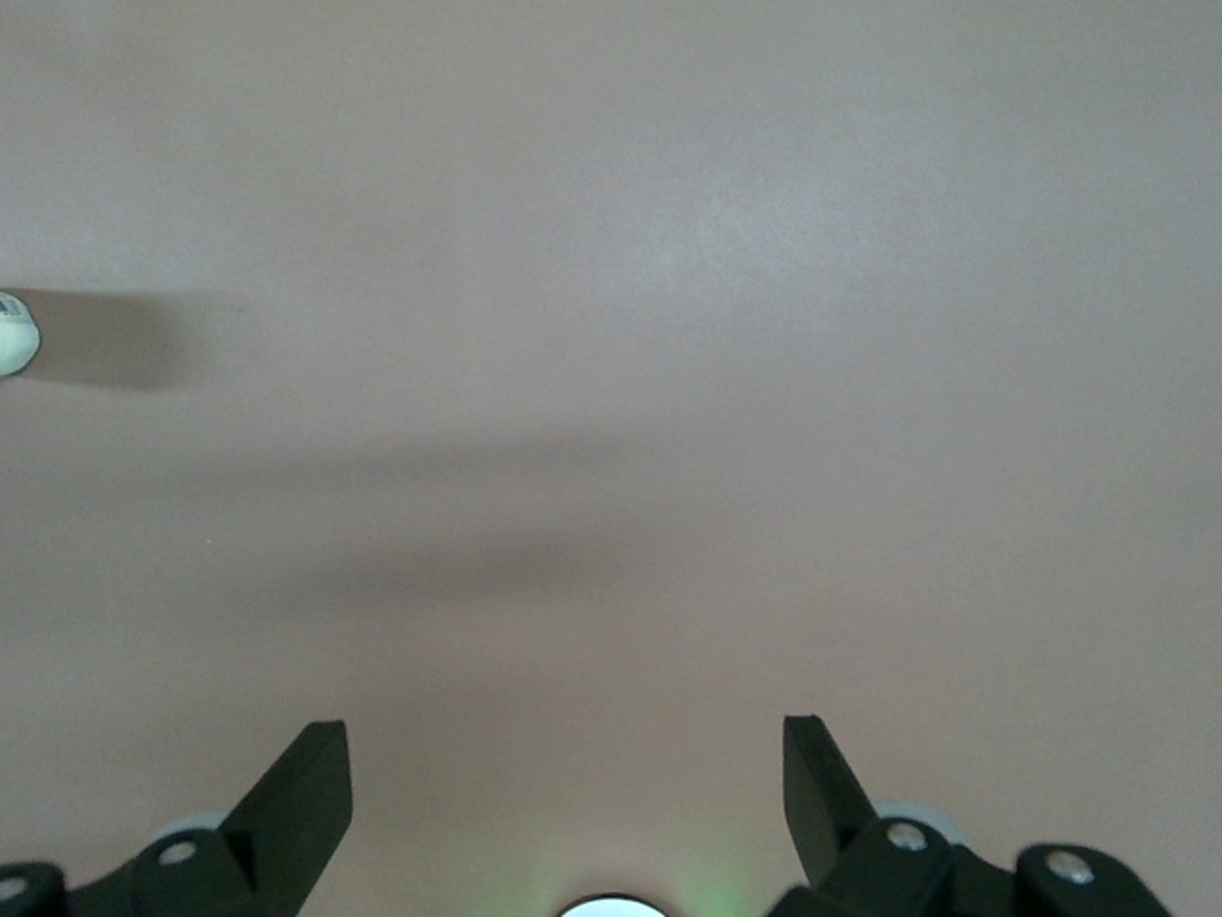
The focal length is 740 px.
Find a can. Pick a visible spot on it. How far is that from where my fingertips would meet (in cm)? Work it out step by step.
Where the fingertips would meet: at (566, 730), depth ≈ 16.4 cm
Can: at (12, 335), depth ≈ 60.1 cm
Forward = object depth − fingertip depth = 60.1 − 16.4 = 43.7 cm
Right of the fingertips ≈ -48.5 cm
Down from the fingertips ≈ -16.3 cm
Distance = √(forward² + right² + down²) = √(43.7² + (-48.5)² + (-16.3)²) = 67.3 cm
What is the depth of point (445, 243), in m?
0.599
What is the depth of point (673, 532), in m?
0.640
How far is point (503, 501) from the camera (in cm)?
63.9
